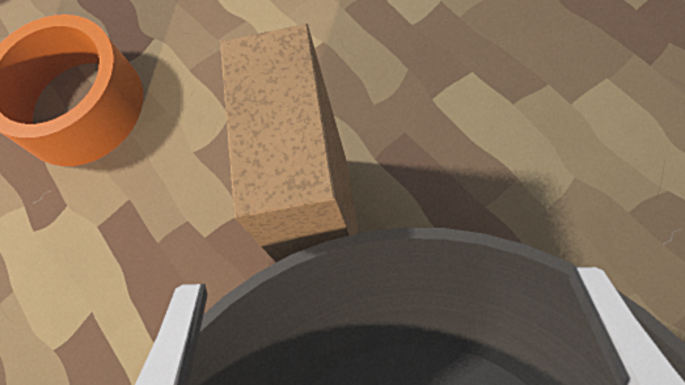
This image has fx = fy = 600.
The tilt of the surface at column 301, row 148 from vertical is 90°.
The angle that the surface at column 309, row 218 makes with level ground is 90°.
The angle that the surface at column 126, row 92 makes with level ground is 90°.
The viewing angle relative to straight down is 21°.
